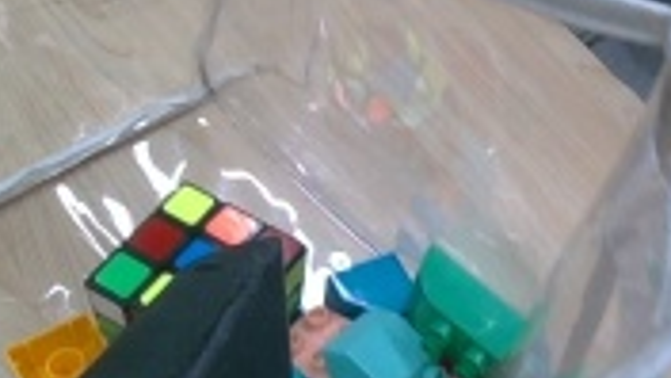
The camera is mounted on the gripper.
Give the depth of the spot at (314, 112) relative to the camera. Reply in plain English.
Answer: From where the picture was taken, the spot at (314, 112) is about 44 cm away.
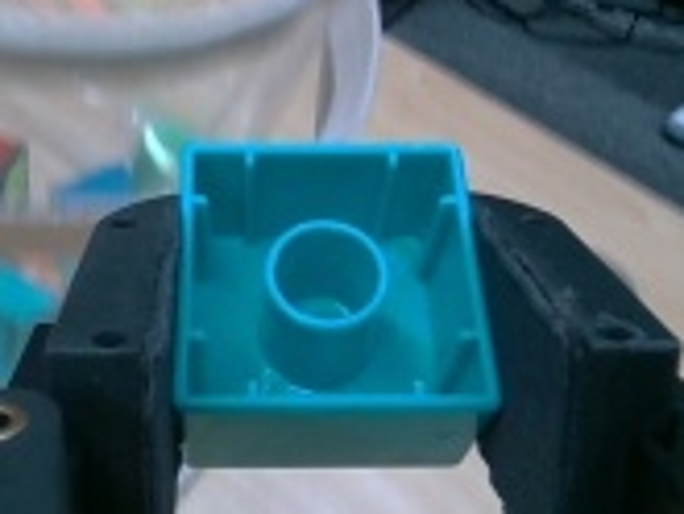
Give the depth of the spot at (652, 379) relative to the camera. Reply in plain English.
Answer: From where the picture was taken, the spot at (652, 379) is about 7 cm away.
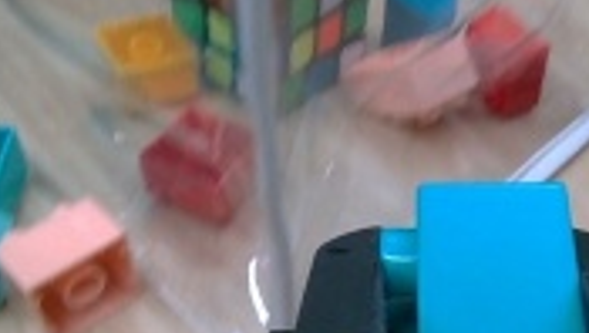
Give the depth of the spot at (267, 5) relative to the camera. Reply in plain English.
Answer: From where the picture was taken, the spot at (267, 5) is about 12 cm away.
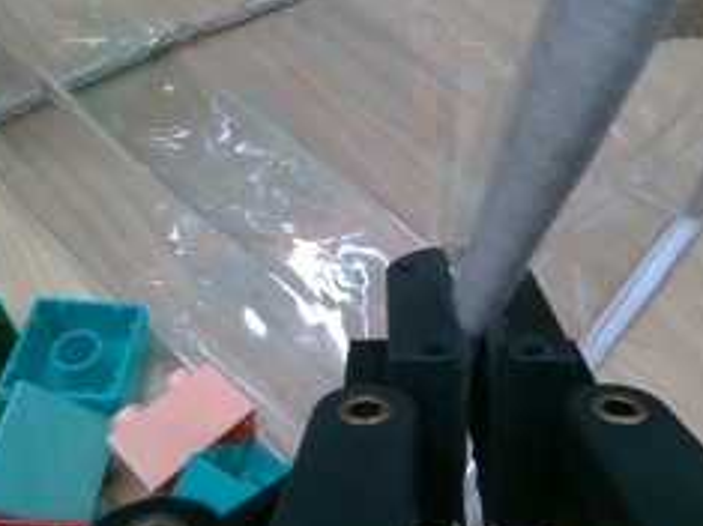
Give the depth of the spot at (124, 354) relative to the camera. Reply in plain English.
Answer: From where the picture was taken, the spot at (124, 354) is about 19 cm away.
